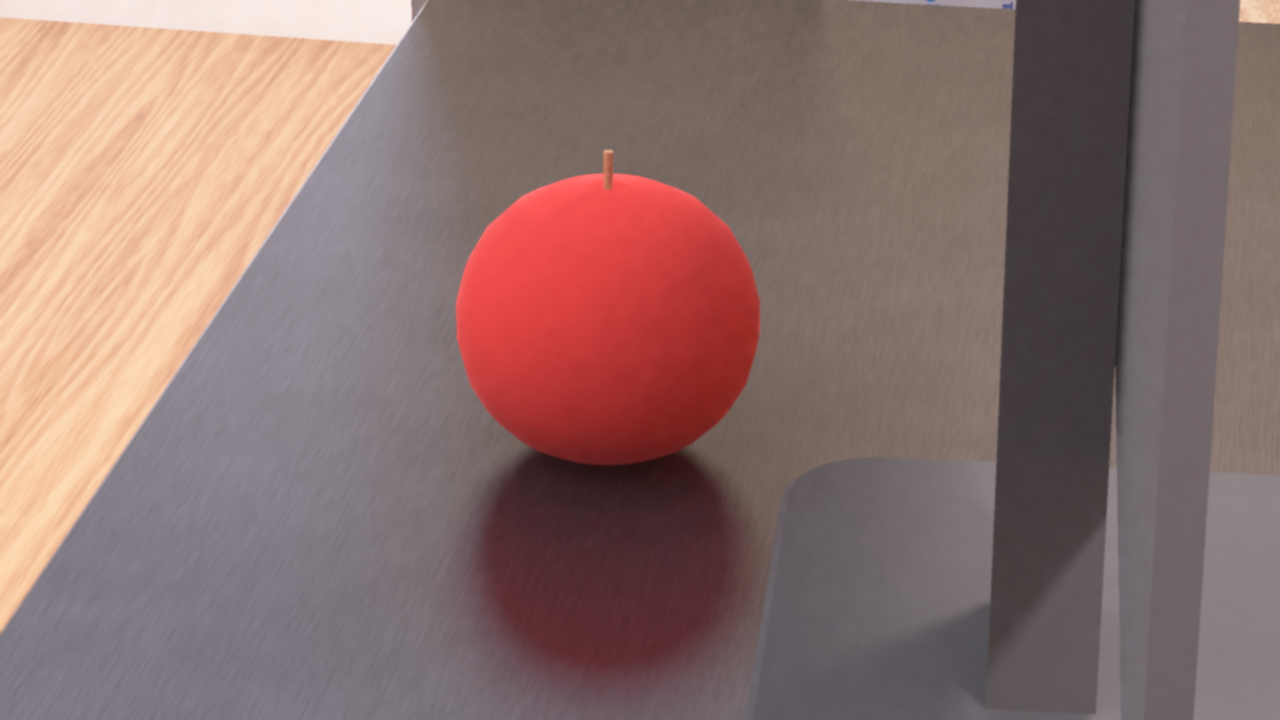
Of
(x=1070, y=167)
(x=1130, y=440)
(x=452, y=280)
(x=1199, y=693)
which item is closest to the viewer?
(x=1130, y=440)

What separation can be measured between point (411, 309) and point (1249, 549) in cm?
28.0

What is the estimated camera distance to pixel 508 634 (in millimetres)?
981

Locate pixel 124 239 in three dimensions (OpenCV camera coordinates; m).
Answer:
(-0.447, -0.105, 3.517)

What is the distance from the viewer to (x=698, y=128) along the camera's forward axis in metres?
1.310

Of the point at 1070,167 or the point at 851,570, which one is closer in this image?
the point at 1070,167

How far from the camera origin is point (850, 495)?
1.030m

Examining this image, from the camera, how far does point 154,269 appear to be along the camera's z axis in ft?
11.331

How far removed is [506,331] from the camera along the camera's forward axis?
1.037m

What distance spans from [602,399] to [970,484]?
9.7 cm

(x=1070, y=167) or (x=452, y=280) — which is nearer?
(x=1070, y=167)

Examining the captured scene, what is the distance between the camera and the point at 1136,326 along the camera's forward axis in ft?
2.609

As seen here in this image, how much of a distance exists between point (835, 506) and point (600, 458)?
0.219ft

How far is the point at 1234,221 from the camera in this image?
1236 millimetres

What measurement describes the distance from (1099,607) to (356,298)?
13.02 inches

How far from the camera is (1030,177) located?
2.867 ft

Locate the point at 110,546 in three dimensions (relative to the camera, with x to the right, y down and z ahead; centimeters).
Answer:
(-13.4, 4.7, 102.4)

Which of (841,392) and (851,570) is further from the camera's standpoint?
(841,392)

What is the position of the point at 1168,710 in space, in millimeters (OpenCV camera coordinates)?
(86, 57, 662)

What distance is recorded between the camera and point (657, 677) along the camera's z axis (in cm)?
96.0

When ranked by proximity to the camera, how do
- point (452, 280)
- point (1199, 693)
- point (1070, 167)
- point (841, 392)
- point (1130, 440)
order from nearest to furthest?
point (1130, 440)
point (1070, 167)
point (1199, 693)
point (841, 392)
point (452, 280)

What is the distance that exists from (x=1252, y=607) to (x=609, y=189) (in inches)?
7.95

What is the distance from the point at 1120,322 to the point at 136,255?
8.614 ft
